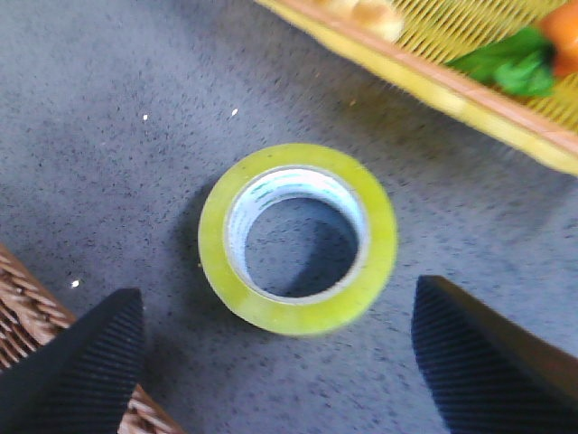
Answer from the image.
(1) Going from the basket @ [444, 29] to the tape @ [282, 172], what are the camera-frame left/right, up/down and forward/back distances? In inches, please.
Solution: 4.7 left, then 4.3 down, then 2.2 back
(2) Suppose the fingers open to 3 inches. Is the tape too wide to slip between them? Answer yes or no.
Solution: Yes
